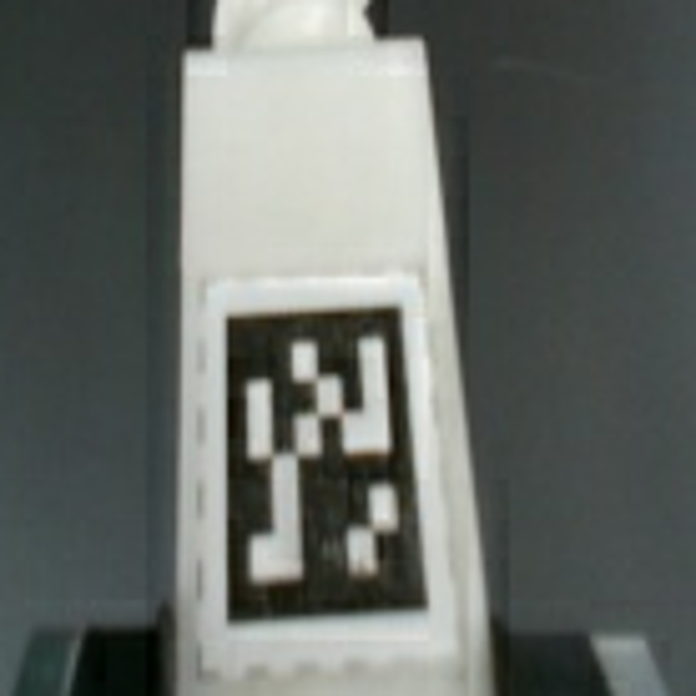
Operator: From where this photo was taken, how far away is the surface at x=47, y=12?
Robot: 20.6cm
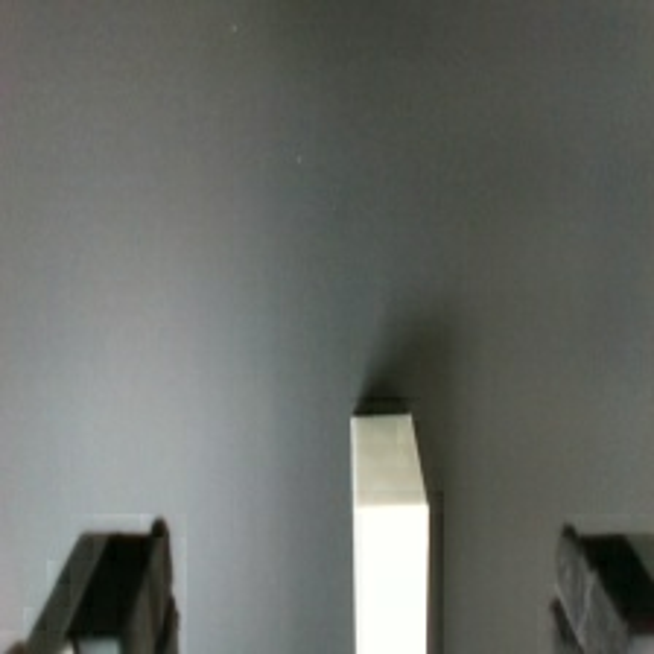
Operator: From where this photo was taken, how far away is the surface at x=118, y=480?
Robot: 16.5cm
